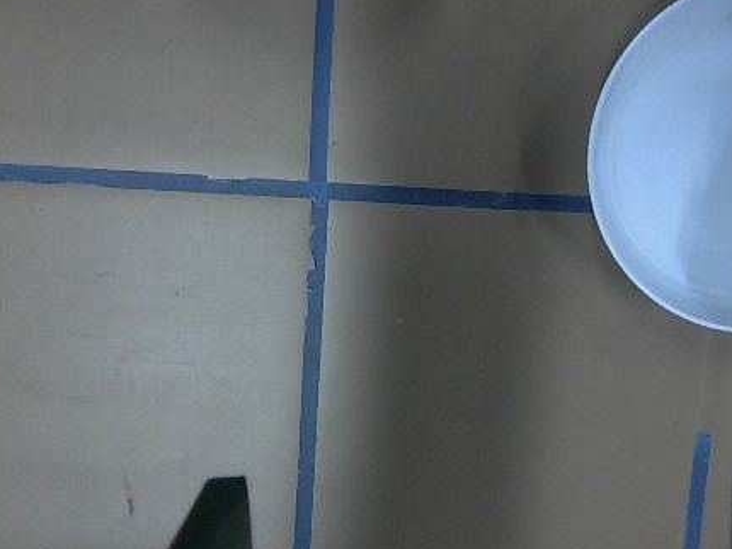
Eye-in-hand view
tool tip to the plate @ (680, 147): 33.6 cm.
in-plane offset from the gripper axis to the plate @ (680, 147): 13.5 cm right; 6.0 cm up.
